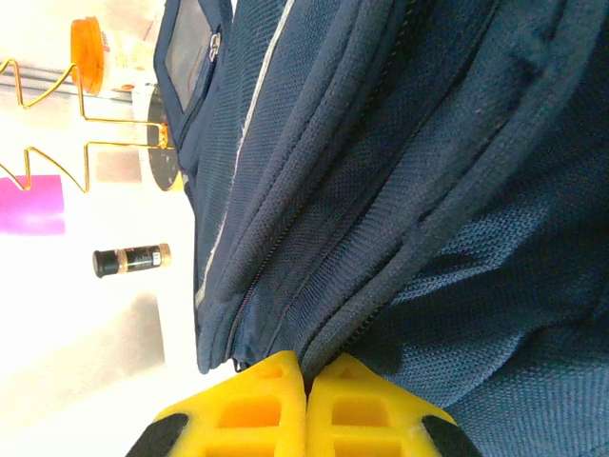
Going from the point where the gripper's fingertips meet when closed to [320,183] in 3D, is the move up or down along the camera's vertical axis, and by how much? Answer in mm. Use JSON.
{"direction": "up", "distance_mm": 47}

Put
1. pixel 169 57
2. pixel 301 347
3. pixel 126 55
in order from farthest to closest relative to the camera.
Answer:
pixel 126 55, pixel 169 57, pixel 301 347

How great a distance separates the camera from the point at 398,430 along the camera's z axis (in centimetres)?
6.0

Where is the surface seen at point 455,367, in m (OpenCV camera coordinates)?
(0.032, 0.029, 0.080)

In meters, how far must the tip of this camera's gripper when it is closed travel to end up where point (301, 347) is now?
0.01

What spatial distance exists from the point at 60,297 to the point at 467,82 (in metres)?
0.75

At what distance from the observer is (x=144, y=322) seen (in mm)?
716

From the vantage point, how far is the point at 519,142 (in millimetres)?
60

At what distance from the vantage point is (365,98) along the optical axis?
0.07m

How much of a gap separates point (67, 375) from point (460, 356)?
0.73 metres

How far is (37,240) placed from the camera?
637 millimetres

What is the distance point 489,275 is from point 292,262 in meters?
0.04

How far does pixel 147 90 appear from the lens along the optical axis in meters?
0.54

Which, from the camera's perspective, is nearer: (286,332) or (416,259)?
(416,259)

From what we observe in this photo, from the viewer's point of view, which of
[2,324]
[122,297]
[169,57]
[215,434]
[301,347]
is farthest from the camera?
[122,297]

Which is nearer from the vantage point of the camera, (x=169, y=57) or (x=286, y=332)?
(x=286, y=332)

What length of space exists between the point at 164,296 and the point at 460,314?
2.066ft

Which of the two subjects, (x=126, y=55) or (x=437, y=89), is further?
(x=126, y=55)

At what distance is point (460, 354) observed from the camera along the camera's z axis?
79 millimetres

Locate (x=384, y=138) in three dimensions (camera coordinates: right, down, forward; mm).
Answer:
(16, -19, 76)

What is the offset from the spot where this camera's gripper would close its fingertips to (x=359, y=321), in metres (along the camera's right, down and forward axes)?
(0.011, -0.018, -0.017)

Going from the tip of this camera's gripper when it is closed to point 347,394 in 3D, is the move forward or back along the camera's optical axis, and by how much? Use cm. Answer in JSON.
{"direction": "back", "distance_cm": 2.2}

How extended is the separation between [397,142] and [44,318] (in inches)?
28.83

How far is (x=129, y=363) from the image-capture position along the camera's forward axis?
69.0cm

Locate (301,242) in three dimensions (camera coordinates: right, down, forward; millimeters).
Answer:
(-1, 3, 93)

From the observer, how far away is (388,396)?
0.07 metres
